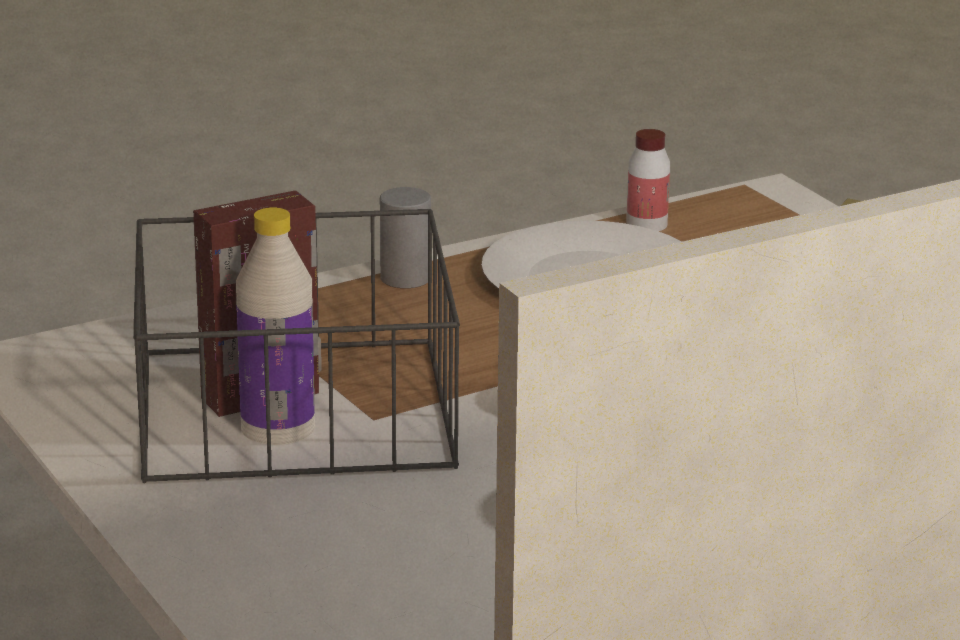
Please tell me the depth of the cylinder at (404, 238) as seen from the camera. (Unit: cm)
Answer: 243 cm
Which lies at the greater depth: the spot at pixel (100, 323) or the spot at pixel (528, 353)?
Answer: the spot at pixel (100, 323)
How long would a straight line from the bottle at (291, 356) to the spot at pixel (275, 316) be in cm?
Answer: 4 cm
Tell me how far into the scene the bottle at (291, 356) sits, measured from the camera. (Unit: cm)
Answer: 213 cm
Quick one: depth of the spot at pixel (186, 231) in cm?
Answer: 416 cm
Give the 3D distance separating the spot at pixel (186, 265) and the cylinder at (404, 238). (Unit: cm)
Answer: 166 cm
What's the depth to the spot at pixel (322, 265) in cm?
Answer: 405 cm
